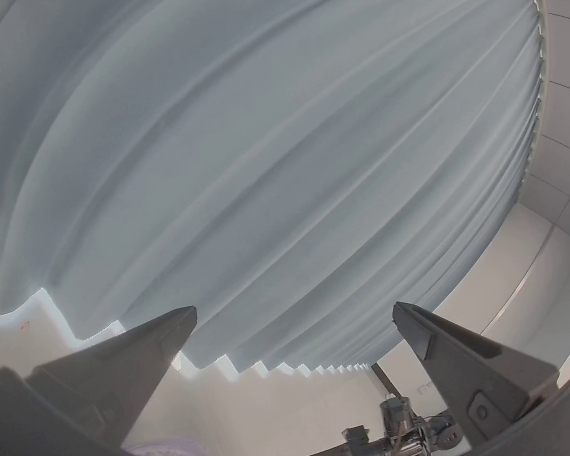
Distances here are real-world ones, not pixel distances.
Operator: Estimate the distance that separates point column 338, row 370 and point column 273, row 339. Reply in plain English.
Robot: 1159 mm or so.
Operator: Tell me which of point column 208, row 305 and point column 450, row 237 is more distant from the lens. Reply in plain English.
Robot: That's point column 450, row 237.
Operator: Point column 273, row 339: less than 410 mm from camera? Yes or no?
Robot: No
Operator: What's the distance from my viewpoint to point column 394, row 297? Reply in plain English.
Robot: Approximately 1032 mm.
